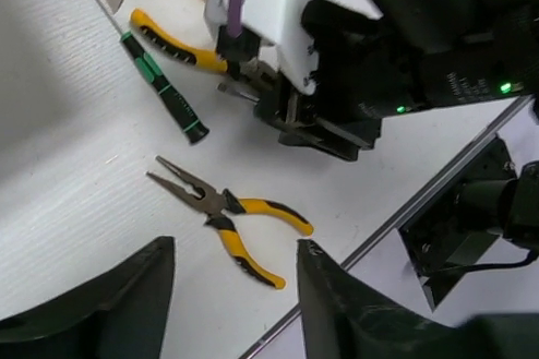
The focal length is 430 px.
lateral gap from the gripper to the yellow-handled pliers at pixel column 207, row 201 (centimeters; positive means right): -3.0
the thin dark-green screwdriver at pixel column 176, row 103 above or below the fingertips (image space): above
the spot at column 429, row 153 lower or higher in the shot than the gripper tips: higher
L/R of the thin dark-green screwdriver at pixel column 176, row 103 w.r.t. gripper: left
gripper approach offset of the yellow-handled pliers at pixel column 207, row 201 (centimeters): 14.4
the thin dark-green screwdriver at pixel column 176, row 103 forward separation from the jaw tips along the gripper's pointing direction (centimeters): 19.2
